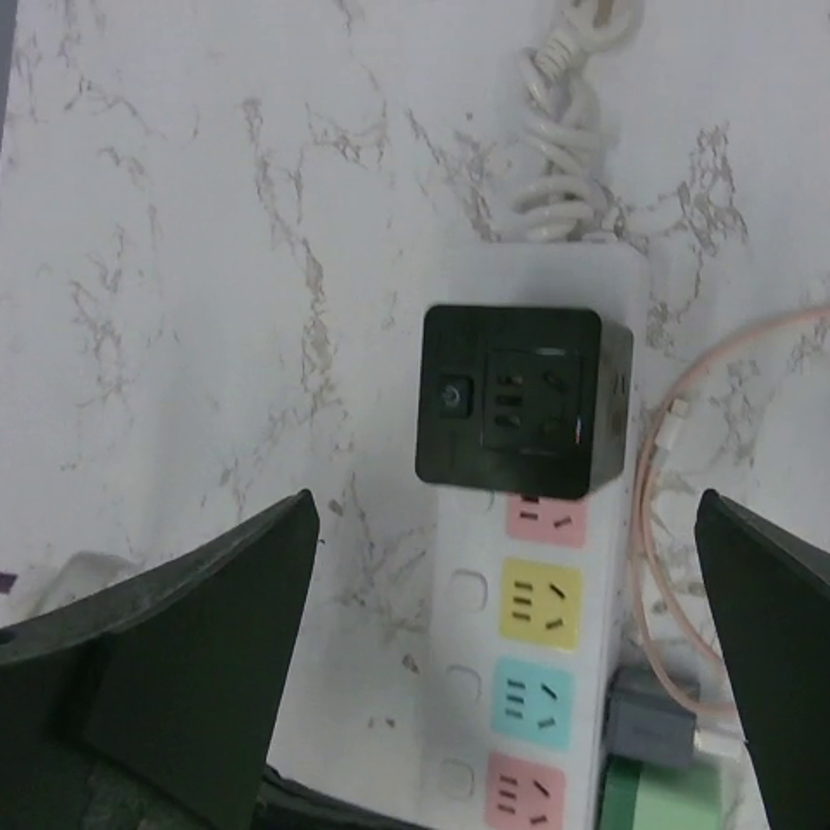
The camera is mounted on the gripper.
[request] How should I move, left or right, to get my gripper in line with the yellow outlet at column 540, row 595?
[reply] Right, judging by the image.
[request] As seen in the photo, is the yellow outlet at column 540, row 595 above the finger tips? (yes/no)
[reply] No.
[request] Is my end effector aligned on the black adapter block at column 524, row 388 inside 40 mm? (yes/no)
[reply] yes
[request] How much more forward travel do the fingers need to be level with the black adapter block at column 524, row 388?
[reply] 6.1 cm or so.
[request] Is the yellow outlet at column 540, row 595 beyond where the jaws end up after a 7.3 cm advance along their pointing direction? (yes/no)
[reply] no
